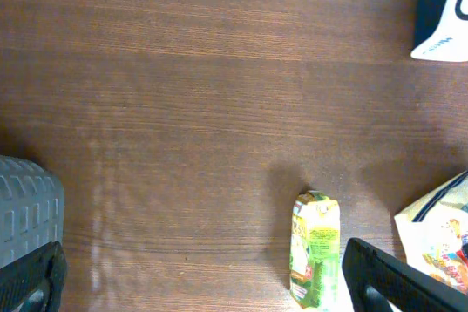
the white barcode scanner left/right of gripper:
Right
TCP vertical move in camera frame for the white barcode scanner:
Up
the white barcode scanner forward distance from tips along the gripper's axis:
29.1 cm
